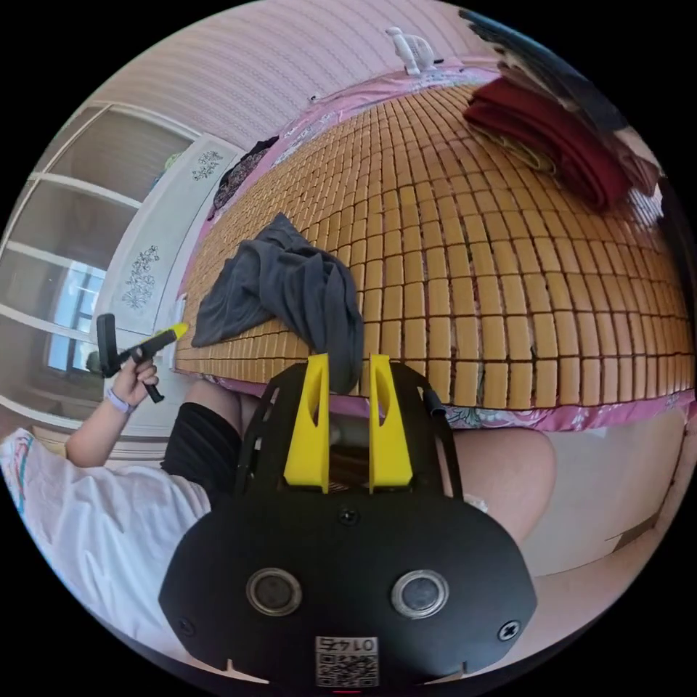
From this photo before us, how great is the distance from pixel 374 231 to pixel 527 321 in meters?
0.277

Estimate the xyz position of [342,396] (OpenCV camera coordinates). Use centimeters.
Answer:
(-1.0, 6.3, 30.6)

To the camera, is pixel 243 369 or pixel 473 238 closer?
pixel 473 238

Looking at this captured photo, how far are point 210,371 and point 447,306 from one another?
0.705m

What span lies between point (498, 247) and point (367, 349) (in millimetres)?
235

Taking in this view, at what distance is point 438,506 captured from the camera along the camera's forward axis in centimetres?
4.4

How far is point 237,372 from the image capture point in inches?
18.97

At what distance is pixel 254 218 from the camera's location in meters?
0.673

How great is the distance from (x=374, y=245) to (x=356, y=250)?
3.4 cm

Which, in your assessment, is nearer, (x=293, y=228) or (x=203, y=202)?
(x=293, y=228)

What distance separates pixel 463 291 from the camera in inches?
8.93

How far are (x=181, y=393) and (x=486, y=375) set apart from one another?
2.139 m

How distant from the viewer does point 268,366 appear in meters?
0.403

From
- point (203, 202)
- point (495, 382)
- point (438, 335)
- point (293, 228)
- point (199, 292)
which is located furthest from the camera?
point (203, 202)

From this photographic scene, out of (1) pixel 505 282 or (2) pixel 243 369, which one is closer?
(1) pixel 505 282

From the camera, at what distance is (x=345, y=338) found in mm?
297

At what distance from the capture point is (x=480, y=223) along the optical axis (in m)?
0.219

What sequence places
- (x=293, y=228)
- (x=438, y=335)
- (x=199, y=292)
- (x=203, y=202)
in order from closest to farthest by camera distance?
(x=438, y=335)
(x=293, y=228)
(x=199, y=292)
(x=203, y=202)

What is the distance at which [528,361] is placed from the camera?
0.175m

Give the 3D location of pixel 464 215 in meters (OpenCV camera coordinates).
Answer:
(0.174, -0.210, 0.234)

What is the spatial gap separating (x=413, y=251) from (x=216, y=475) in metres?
0.638

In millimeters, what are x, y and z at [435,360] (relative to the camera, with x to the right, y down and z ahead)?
(107, 6, 235)

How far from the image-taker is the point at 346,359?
0.960 feet
